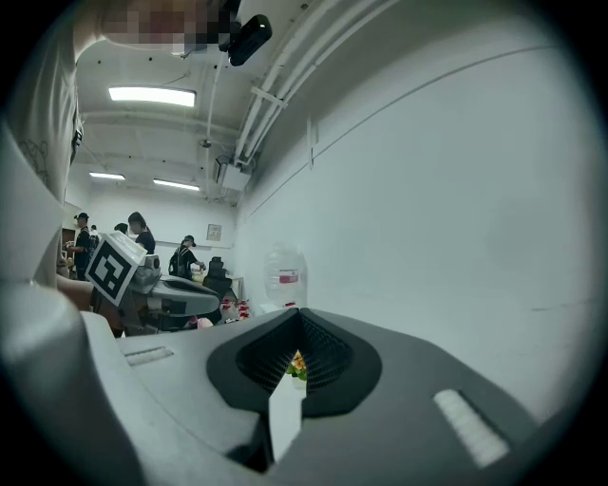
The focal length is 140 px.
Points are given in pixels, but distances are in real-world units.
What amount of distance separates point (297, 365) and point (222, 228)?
498.3cm

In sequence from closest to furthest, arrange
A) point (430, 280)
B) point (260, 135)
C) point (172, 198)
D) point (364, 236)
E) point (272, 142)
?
point (430, 280) → point (364, 236) → point (260, 135) → point (272, 142) → point (172, 198)

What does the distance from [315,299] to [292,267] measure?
295 millimetres

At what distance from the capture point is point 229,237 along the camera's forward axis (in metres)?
4.630

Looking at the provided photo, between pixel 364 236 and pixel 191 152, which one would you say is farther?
pixel 191 152

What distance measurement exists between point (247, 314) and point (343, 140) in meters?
2.011

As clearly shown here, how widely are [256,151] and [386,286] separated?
3167mm

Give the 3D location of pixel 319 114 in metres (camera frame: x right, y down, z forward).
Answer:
(0.185, -1.254, 1.165)

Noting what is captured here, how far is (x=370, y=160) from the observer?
27.47 inches

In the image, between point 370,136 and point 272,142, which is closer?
point 370,136

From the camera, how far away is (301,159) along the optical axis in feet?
4.422

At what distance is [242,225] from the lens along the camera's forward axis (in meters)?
3.496

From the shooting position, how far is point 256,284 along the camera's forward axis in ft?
7.133

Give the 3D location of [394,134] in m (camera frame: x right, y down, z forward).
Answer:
(0.479, -0.539, 0.561)

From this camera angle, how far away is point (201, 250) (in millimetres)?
4187

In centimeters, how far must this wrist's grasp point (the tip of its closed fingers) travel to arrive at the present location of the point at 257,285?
219.6

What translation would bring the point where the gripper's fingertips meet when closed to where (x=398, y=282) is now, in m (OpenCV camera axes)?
(0.423, 0.132, 0.426)

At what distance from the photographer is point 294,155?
4.897 feet

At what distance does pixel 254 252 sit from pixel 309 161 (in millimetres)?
1755

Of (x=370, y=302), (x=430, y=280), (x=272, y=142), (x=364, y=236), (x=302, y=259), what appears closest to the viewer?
(x=430, y=280)

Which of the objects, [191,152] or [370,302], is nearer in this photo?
[370,302]

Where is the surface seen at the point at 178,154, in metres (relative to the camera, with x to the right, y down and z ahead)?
(-2.775, -1.922, 2.353)

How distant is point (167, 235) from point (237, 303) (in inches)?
149.89

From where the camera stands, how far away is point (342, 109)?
0.903m

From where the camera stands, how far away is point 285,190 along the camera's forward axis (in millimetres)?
1575

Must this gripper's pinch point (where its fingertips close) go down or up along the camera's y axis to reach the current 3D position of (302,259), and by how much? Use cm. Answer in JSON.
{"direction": "down", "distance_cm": 11.1}

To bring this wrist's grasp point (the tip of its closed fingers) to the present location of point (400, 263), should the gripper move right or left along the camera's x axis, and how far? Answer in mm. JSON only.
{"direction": "right", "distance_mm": 430}
